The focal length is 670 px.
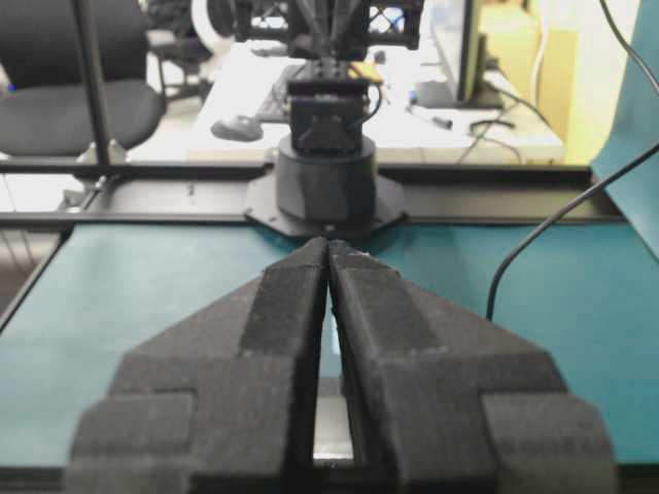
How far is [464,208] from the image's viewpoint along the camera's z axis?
0.870 m

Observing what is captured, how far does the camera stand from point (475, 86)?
1.415 m

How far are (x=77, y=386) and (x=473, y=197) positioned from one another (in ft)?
1.851

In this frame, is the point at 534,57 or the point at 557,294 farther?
the point at 534,57

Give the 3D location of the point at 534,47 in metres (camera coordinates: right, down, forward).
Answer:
(0.599, -0.597, 1.916)

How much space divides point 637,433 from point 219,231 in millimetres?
497

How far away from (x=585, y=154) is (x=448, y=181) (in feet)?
3.537

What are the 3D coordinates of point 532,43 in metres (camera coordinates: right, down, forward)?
(0.591, -0.607, 1.911)

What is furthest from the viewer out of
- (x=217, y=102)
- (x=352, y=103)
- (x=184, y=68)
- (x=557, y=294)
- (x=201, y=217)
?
(x=184, y=68)

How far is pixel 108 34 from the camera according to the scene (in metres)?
2.157

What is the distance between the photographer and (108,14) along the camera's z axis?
2133 millimetres

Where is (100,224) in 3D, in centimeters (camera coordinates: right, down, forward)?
(-27.3, -3.7, 80.8)

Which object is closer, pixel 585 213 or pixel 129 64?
pixel 585 213

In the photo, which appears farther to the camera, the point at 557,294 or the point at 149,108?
the point at 149,108

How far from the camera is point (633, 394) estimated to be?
22.77 inches

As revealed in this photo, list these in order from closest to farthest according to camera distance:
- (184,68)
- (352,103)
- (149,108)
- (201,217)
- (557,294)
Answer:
(352,103), (557,294), (201,217), (149,108), (184,68)

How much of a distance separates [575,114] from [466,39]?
818 mm

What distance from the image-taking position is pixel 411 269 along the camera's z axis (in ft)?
2.420

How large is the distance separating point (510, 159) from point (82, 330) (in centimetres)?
74.2

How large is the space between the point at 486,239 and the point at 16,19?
189.3 centimetres

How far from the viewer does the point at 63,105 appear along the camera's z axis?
7.093ft

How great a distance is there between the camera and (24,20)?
2.111 m

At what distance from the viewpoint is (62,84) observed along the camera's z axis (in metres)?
2.260
